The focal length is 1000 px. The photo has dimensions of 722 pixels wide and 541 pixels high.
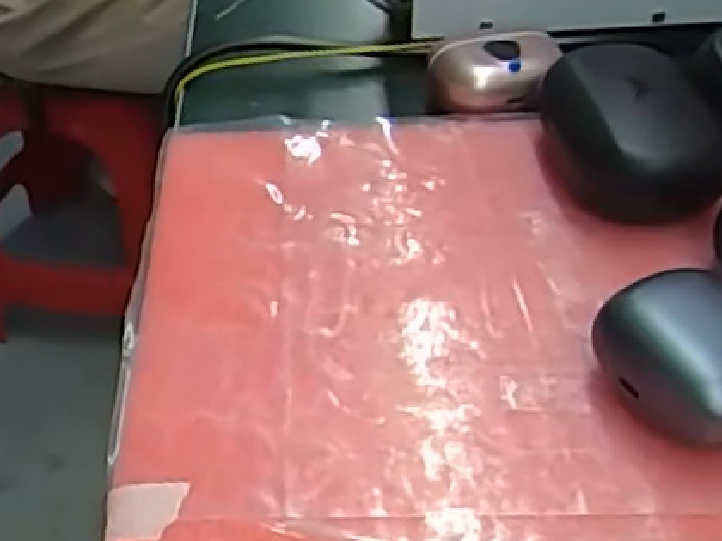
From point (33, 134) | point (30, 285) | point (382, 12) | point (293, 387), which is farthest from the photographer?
point (33, 134)

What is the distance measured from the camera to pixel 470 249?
36.6 centimetres

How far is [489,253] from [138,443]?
5.60 inches

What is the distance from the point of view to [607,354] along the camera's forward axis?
30.7cm

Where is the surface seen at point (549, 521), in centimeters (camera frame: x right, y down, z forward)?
(5.1, 6.9, 28.0)

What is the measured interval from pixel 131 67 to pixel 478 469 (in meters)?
0.806

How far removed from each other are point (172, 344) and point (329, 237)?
0.243 feet

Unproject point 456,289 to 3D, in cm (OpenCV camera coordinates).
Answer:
(3.2, 0.6, 34.5)

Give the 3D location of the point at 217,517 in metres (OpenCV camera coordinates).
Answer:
(-0.041, 0.070, 0.280)

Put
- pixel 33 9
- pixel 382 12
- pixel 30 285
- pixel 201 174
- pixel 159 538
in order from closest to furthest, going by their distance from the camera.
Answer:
pixel 159 538 → pixel 201 174 → pixel 382 12 → pixel 33 9 → pixel 30 285

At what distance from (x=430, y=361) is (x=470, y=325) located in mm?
22

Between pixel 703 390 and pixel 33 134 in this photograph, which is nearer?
pixel 703 390

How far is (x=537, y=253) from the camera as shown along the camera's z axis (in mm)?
363

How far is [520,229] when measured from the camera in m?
0.374

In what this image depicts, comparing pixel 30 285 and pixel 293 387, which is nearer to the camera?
pixel 293 387

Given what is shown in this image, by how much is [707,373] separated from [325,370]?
11.3 cm

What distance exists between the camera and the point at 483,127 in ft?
1.398

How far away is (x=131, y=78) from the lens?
1018 millimetres

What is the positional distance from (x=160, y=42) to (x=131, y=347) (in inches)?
27.59

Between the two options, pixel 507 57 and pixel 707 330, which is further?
pixel 507 57

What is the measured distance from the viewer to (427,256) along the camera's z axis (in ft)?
1.192

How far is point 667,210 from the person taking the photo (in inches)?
14.42

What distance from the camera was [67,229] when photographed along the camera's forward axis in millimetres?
1430
